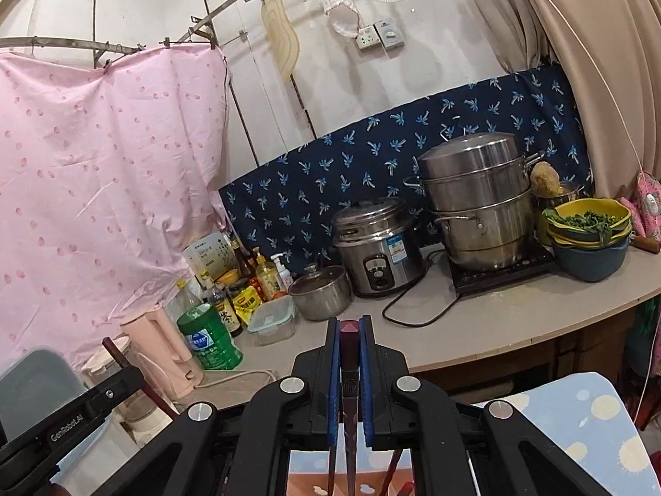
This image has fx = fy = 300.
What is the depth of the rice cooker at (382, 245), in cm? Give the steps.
Physical size ≈ 22.0 cm
Endpoints: (341, 254), (414, 239)
Size in pixels = √((414 − 341)² + (254 − 239)²) = 75 px
Depth = focal length × physical size ÷ size in pixels = 300 × 22.0 ÷ 75 = 88.0 cm
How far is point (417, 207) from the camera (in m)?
1.048
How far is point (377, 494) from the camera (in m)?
0.262
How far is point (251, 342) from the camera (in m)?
0.886
